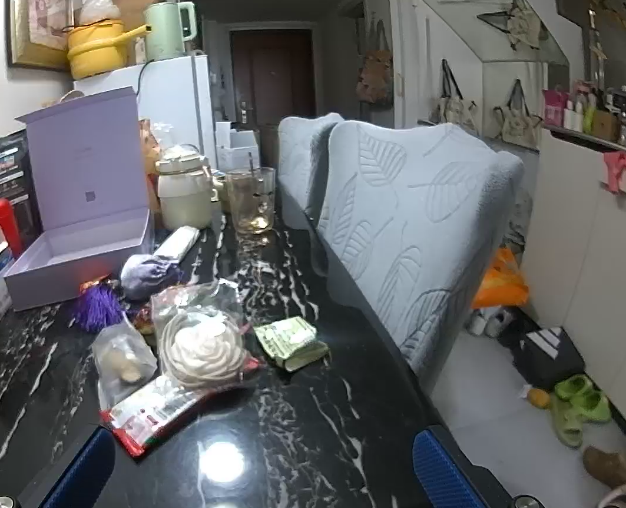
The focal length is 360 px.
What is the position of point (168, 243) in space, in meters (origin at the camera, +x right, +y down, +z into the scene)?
(-0.227, -0.022, 0.546)

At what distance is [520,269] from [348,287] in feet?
5.329

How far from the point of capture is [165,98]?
45.78 inches

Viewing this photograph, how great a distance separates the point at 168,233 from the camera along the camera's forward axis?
25.51 inches

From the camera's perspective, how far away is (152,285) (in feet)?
1.378

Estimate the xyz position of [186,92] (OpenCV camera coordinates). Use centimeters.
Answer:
(-43.2, -60.8, 117.9)

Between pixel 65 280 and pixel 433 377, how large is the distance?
0.500 m

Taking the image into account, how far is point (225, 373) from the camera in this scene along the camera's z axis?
0.888 ft

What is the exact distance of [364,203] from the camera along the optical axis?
60.0 cm

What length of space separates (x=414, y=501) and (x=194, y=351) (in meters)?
0.207

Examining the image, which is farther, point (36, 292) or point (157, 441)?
point (36, 292)

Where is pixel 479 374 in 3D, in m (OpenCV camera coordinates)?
(0.722, 0.475, 1.369)

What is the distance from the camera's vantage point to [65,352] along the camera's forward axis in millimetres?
317

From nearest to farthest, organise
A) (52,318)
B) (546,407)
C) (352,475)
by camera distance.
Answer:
1. (352,475)
2. (52,318)
3. (546,407)

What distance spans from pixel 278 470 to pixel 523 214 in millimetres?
2119

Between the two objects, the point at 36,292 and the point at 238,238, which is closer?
the point at 36,292

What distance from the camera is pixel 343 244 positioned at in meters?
0.639

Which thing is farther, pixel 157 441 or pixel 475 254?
pixel 475 254

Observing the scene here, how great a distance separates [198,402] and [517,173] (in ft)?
1.151

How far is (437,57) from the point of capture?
1937 millimetres

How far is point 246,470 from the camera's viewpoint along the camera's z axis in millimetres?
208

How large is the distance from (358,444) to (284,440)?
54 mm

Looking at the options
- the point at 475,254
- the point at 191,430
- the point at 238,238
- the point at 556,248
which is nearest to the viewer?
the point at 191,430
